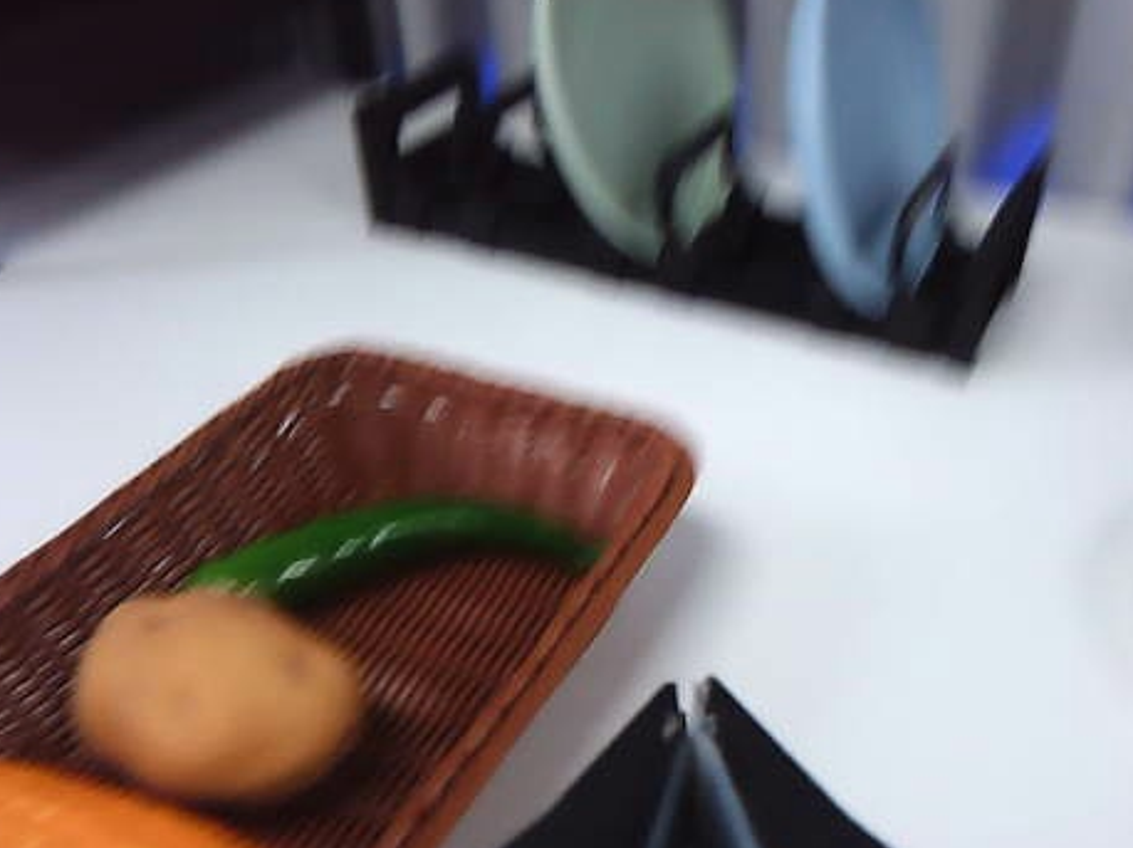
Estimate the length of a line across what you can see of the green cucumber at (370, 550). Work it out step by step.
True size: about 14.4 cm
Opposite edges: (189, 573), (570, 526)
Size in the image = sqrt((570 - 189)^2 + (573 - 526)^2) = 384 px
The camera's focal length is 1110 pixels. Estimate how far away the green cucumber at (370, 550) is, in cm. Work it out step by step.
Depth = focal length * true size / size in the image = 1110 * 14.4 / 384 = 41.6 cm
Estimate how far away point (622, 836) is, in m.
0.091
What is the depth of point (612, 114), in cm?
64.9
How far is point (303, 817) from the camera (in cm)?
36.6
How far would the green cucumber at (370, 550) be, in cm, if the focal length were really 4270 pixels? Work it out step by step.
Depth = focal length * true size / size in the image = 4270 * 14.4 / 384 = 160.1 cm
